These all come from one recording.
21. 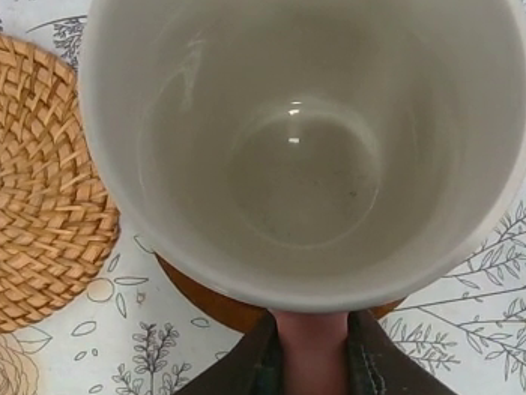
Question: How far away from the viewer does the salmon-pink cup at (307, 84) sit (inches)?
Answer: 5.8 inches

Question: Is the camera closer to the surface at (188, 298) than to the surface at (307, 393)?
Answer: No

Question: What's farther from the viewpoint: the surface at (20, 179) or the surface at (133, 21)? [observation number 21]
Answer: The surface at (20, 179)

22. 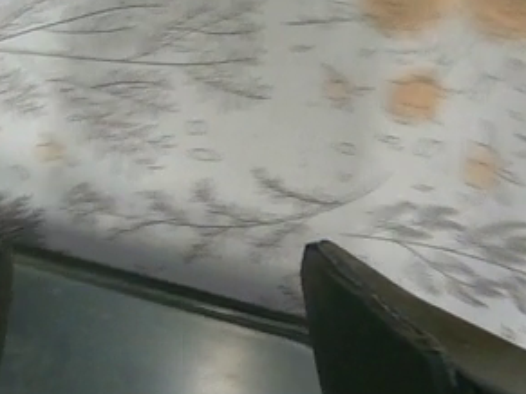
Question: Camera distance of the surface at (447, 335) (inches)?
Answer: 3.8 inches

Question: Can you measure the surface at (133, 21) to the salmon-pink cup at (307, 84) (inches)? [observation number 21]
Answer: 2.0 inches

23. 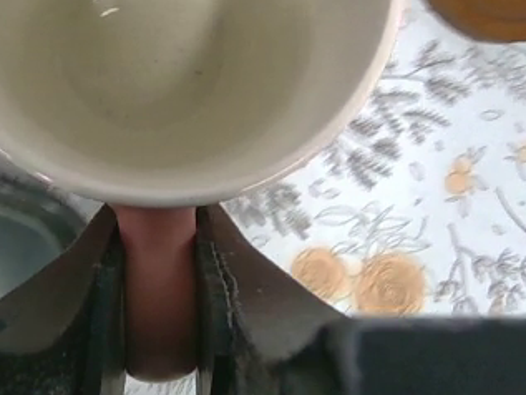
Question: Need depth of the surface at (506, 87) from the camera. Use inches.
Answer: 13.7 inches

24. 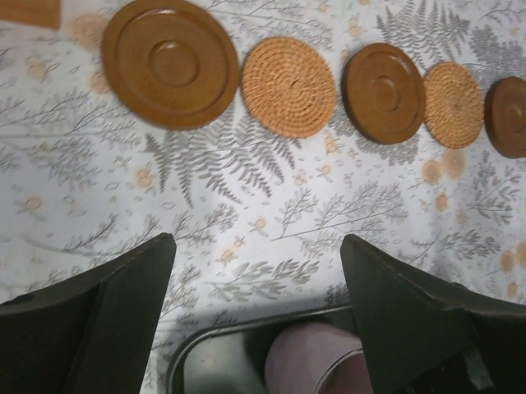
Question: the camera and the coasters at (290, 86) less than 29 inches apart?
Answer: Yes

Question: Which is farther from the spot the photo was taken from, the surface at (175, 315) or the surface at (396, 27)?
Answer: The surface at (396, 27)

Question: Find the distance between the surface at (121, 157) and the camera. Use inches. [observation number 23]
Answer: 4.7 inches

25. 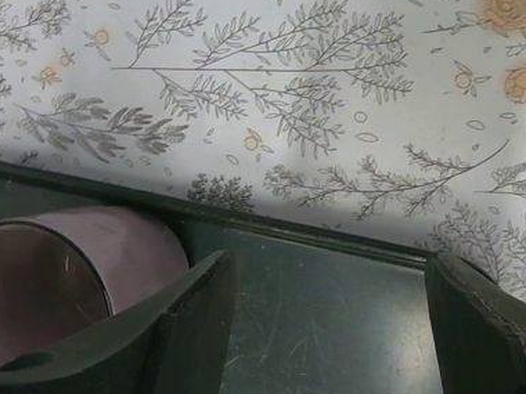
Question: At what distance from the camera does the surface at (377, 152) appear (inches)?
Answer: 11.1 inches

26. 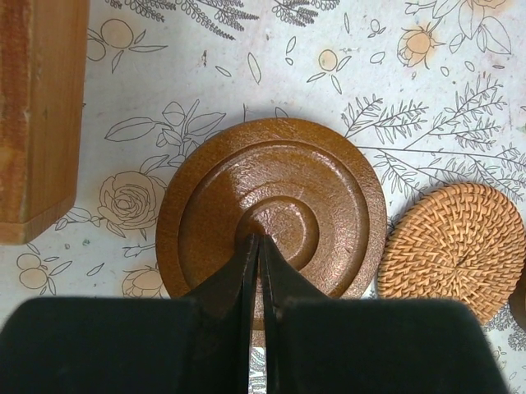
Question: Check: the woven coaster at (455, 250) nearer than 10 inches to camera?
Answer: Yes

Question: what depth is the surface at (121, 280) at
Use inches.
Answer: 5.7 inches

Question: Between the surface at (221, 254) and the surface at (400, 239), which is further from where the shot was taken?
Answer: The surface at (400, 239)

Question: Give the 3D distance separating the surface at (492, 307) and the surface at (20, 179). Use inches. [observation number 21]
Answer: 6.9 inches

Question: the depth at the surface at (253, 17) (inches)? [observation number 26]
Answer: 5.3 inches

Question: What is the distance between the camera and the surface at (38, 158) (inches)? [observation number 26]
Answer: 3.5 inches

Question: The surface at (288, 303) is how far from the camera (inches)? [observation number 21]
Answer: 3.9 inches

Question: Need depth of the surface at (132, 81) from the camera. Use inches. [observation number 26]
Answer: 5.0 inches

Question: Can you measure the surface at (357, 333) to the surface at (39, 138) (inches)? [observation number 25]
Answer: 8.7 inches

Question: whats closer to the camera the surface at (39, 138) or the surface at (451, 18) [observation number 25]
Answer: The surface at (451, 18)

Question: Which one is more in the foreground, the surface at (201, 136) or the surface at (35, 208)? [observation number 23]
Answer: The surface at (201, 136)

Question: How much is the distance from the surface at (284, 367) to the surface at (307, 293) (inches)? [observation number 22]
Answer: 5.9 inches

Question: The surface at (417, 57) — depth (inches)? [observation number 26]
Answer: 6.1 inches

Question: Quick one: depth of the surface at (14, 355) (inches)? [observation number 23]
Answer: 1.6 inches

